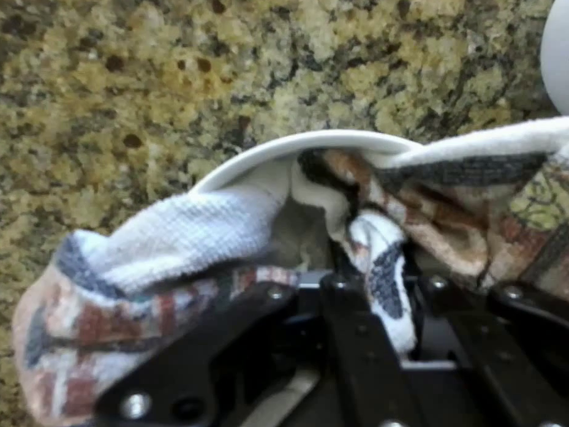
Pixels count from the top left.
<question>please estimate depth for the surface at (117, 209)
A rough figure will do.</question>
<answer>20 centimeters</answer>
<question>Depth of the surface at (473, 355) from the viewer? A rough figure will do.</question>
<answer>9 centimeters</answer>
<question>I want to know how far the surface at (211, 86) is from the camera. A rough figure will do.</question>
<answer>18 centimeters</answer>
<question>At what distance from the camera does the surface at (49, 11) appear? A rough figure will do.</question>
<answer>18 centimeters</answer>
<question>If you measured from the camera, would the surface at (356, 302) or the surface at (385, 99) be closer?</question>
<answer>the surface at (356, 302)</answer>
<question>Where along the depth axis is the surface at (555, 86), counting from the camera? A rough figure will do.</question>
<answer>17 centimeters</answer>
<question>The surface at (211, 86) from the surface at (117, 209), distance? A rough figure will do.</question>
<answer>7 centimeters</answer>
